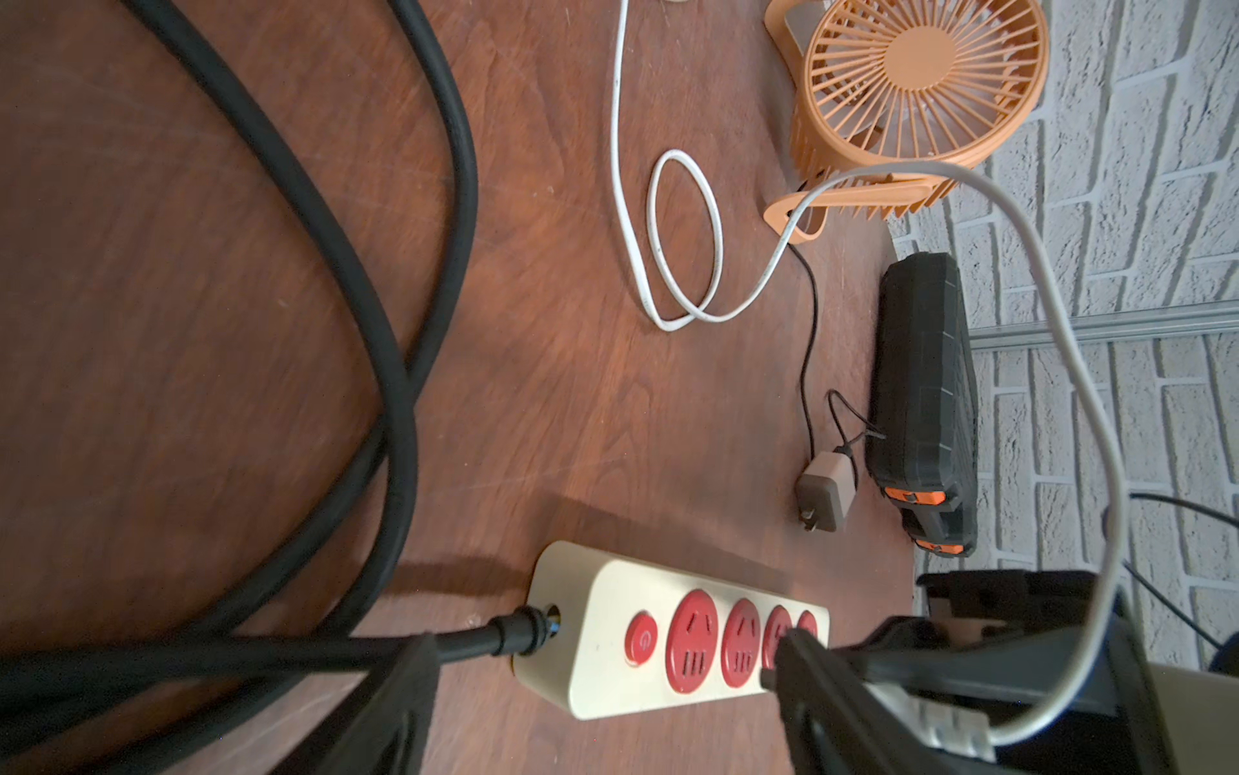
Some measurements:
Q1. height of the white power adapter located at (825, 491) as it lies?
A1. Around 2.9 centimeters.

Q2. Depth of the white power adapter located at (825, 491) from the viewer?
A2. Around 31.0 centimeters.

